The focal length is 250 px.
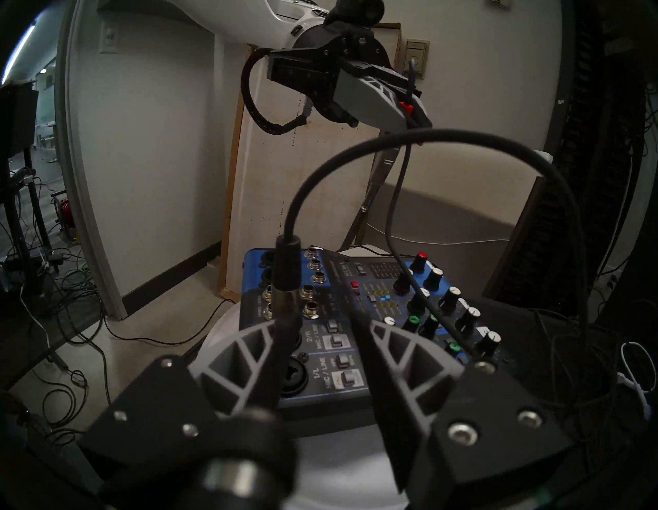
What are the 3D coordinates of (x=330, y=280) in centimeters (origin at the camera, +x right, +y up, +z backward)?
(0.1, -2.0, -20.0)

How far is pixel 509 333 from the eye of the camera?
25.6 cm

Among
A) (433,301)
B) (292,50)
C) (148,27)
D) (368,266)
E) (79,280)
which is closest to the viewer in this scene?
(292,50)

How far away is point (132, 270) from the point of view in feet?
3.330

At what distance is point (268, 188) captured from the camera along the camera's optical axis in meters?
1.053

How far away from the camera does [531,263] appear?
86.2 centimetres

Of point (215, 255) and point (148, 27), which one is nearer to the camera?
point (148, 27)

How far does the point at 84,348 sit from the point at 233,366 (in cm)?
127.1

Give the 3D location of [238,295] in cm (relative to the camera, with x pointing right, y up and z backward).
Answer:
(-44.6, -20.2, -122.2)

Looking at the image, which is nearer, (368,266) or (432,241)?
(368,266)

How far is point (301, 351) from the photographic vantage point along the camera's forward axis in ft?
0.459

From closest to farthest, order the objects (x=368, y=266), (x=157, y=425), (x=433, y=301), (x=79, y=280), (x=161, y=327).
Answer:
(x=157, y=425) → (x=433, y=301) → (x=368, y=266) → (x=161, y=327) → (x=79, y=280)

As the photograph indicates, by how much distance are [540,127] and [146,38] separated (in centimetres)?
148.4

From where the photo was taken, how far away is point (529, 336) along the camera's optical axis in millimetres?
253

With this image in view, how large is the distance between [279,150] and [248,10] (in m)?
0.807

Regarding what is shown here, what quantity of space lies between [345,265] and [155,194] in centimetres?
113.3

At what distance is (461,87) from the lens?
2.678ft

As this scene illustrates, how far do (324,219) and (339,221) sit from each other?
2.54 inches

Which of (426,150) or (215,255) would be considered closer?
(426,150)

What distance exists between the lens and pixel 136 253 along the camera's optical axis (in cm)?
100.9

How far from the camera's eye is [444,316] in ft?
0.648

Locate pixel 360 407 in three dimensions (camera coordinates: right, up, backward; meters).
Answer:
(0.017, -0.079, -0.125)

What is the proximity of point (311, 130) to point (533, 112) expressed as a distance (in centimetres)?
82.7
